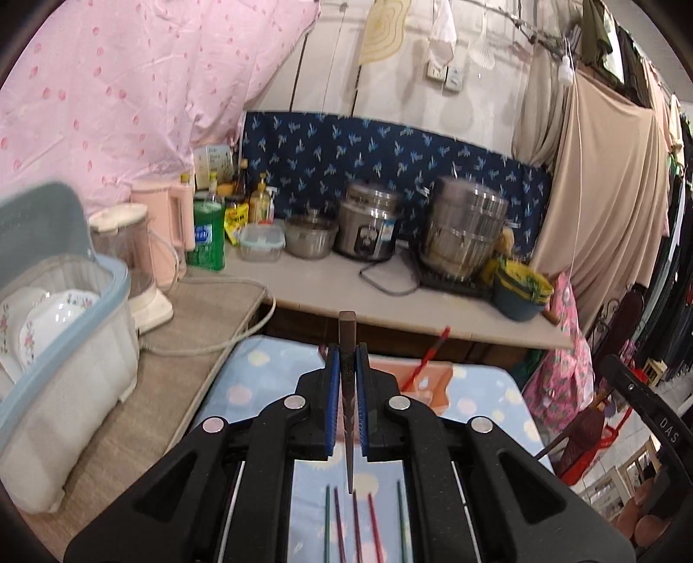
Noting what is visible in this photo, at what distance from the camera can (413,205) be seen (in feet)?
3.636

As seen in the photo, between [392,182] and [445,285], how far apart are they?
0.501 meters

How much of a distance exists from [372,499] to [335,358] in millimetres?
340

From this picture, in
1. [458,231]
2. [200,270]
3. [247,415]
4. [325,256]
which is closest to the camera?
[247,415]

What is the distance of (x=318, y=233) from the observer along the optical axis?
848mm

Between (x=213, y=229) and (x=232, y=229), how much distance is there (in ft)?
0.842

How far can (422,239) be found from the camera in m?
0.910

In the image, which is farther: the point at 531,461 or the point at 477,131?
the point at 477,131

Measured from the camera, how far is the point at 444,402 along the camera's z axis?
36.5 centimetres

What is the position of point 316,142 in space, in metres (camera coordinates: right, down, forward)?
(-0.130, -0.580, 1.008)

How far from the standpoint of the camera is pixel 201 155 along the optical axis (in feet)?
2.667

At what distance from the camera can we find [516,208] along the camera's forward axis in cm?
100.2

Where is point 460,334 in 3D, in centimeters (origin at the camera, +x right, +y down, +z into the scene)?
(30.9, 14.8, 67.4)

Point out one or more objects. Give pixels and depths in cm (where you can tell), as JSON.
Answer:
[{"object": "red chopstick", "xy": [427, 360], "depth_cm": 36.8}, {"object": "dark brown chopstick", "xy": [348, 334], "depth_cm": 11.4}, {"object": "salmon-pink container", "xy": [438, 381], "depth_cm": 39.5}, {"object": "lidded dish rack", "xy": [79, 404]}]

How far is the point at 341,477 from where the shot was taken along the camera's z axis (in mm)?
322

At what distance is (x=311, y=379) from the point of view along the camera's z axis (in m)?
0.097

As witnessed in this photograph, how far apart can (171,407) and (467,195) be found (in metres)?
0.874

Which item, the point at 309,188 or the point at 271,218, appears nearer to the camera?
the point at 271,218
